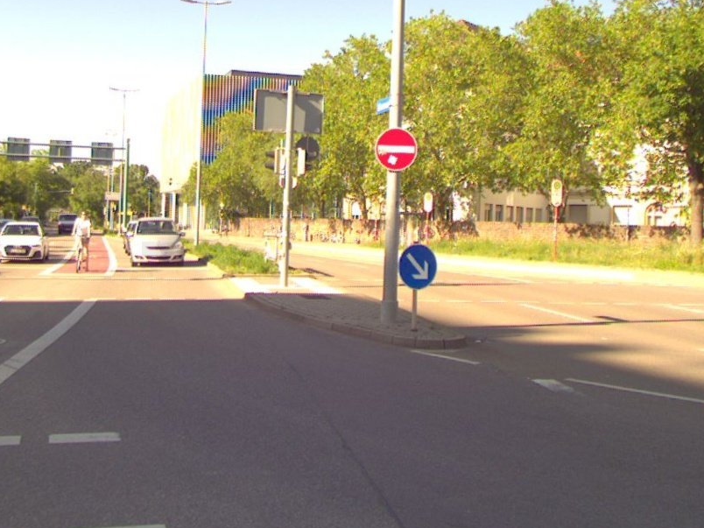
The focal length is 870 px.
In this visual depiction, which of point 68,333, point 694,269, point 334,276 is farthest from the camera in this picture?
point 694,269

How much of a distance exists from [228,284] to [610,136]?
38.9 m

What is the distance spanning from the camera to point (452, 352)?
10.5m

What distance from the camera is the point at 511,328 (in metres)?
12.9

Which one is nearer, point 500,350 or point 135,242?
point 500,350

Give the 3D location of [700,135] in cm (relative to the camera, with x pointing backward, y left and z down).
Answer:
(-3771, -1377, -504)

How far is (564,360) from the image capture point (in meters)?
10.1

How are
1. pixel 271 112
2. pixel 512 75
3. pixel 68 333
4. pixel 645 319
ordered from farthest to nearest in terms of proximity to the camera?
pixel 512 75 → pixel 271 112 → pixel 645 319 → pixel 68 333

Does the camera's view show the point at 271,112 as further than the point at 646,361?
Yes

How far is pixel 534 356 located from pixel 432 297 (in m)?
7.63

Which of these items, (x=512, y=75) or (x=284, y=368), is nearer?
(x=284, y=368)

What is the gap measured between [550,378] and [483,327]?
13.4 ft

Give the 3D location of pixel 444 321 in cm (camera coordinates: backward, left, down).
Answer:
(-1224, -121, 75)

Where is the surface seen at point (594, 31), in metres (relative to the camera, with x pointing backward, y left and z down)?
(-57.56, -15.00, -14.11)

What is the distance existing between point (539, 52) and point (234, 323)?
53363mm

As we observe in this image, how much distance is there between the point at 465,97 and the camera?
63.1 m

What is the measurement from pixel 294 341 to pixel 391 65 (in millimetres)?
62140

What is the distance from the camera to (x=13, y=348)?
32.1 feet

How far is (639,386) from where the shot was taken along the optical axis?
8567mm

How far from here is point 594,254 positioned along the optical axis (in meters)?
39.2

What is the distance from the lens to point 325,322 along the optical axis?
1289 centimetres

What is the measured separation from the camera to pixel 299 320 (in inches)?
522

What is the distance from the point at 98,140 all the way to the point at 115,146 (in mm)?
1365
